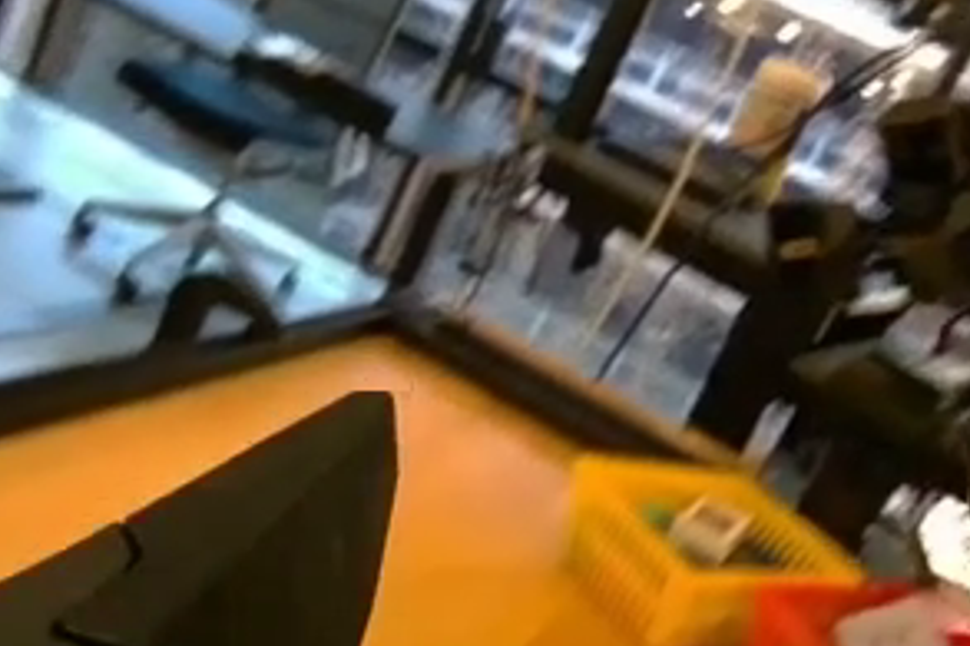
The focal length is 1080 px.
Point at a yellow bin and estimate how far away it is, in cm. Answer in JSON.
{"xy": [683, 604], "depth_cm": 54.0}
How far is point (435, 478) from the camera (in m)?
0.640
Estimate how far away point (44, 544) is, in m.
0.426
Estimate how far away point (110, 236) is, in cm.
311.8
